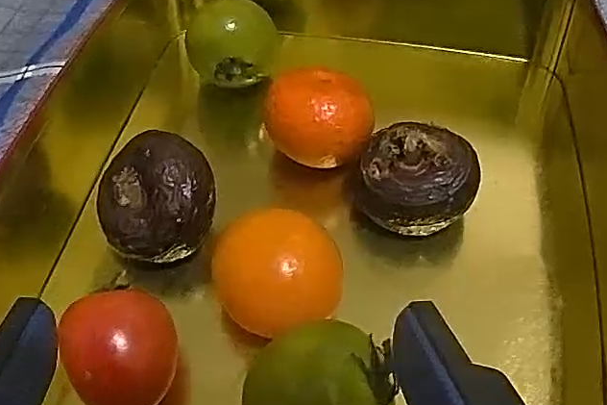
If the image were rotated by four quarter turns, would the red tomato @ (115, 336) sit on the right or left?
Left

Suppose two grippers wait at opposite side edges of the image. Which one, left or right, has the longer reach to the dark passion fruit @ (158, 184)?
Right

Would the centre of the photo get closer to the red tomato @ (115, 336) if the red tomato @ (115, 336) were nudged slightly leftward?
No

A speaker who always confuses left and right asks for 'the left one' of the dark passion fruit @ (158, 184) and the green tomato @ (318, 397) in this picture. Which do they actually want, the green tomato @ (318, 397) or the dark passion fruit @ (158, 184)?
The green tomato

